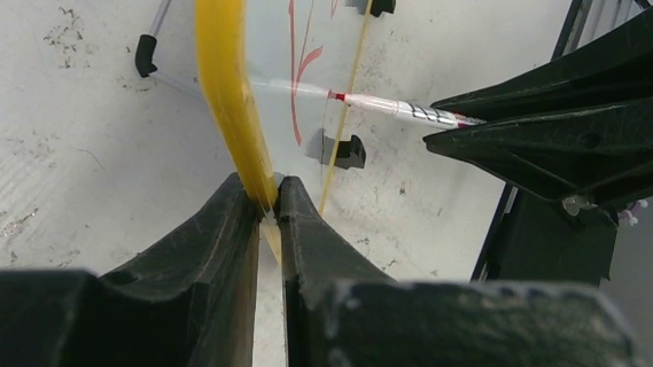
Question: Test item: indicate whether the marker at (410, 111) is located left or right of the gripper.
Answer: right

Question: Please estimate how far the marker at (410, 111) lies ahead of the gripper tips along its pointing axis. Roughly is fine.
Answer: 9 centimetres

